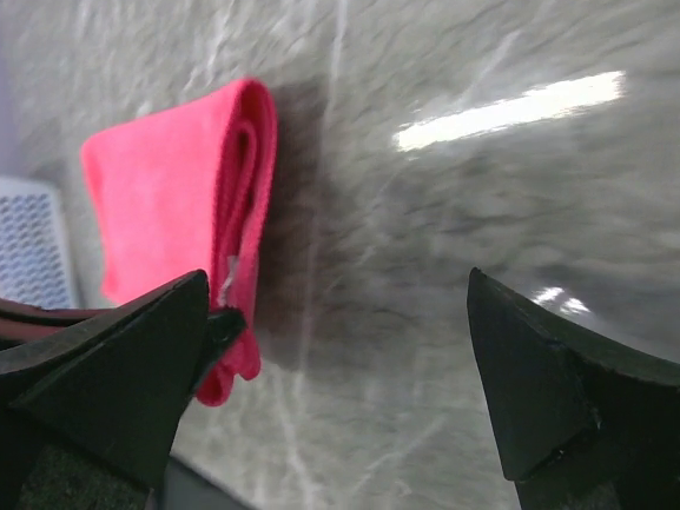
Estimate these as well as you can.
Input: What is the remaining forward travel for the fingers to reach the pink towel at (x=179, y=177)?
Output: Approximately 13.4 cm.
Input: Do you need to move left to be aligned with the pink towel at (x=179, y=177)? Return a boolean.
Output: True
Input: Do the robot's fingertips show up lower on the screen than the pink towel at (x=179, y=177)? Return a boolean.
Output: True.
